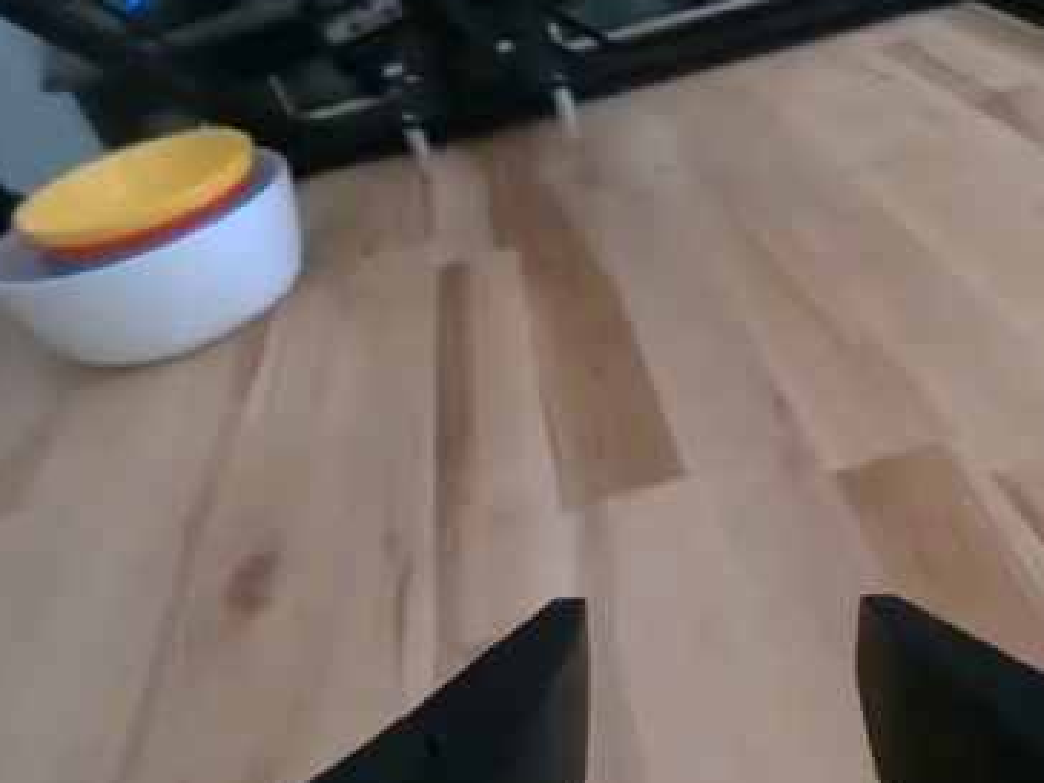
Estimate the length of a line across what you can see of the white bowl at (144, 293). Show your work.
Actual span ~ 13.8 cm
Edge pixels: (19, 318), (297, 227)
Span in the image = sqrt((297 - 19)**2 + (318 - 227)**2) = 293 px
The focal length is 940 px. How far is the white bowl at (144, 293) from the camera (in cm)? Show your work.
Distance = focal length * actual span / span in the image = 940 * 13.8 / 293 = 44.3 cm
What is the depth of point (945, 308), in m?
0.371
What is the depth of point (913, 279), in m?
0.394
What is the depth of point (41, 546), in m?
0.368
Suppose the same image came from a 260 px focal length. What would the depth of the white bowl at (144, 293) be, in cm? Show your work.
Distance = focal length * actual span / span in the image = 260 * 13.8 / 293 = 12.2 cm
